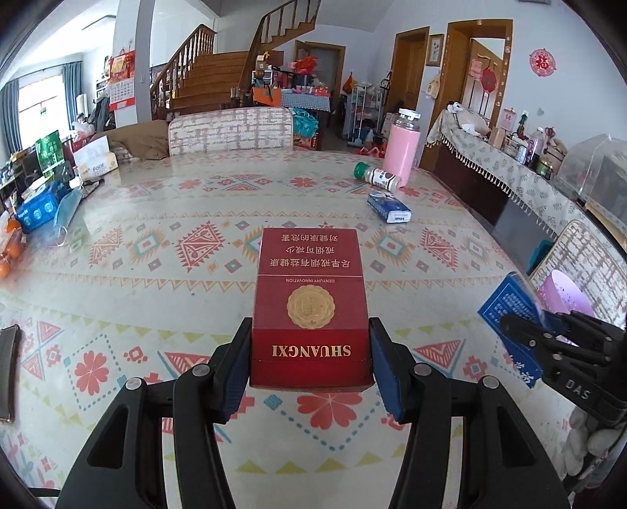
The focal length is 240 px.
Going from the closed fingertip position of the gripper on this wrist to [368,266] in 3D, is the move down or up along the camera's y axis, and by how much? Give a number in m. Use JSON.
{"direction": "up", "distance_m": 0.027}

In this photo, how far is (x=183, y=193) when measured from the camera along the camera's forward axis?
16.90 inches

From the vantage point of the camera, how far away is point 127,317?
211 millimetres

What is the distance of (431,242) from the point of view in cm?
37.1

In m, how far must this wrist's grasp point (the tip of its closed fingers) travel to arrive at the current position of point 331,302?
0.024

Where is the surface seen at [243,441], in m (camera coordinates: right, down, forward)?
(-0.054, 0.144, 0.145)

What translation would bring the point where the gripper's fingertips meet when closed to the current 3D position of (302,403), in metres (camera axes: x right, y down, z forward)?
(-0.008, 0.085, 0.047)

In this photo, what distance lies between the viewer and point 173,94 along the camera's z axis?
265.7 cm

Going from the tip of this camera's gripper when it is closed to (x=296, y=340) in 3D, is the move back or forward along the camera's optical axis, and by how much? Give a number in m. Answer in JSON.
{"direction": "back", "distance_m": 0.027}

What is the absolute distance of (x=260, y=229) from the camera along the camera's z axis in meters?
0.352

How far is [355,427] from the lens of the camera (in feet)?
0.533

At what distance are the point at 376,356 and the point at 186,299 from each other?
225 mm

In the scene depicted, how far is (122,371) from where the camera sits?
0.164m

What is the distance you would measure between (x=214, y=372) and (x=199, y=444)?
0.110 feet

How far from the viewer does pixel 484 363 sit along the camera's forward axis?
0.677 ft

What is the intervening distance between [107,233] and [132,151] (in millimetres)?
503

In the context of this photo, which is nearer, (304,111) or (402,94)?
(304,111)

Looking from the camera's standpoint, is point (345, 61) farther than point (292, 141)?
Yes

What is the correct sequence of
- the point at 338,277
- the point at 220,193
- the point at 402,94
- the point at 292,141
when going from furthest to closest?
the point at 402,94
the point at 292,141
the point at 220,193
the point at 338,277

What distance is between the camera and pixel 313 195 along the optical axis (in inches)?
17.64

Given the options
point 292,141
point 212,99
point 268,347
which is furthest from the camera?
point 212,99

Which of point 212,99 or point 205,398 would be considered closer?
point 205,398

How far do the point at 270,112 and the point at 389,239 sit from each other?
587 mm

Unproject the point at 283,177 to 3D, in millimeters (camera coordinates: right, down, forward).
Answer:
(-63, -184, 508)

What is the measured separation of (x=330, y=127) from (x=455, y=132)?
11.014ft

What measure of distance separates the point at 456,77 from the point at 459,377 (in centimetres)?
305.2

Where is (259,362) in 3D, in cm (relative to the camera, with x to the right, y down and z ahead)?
(-2.3, 4.5, 9.8)
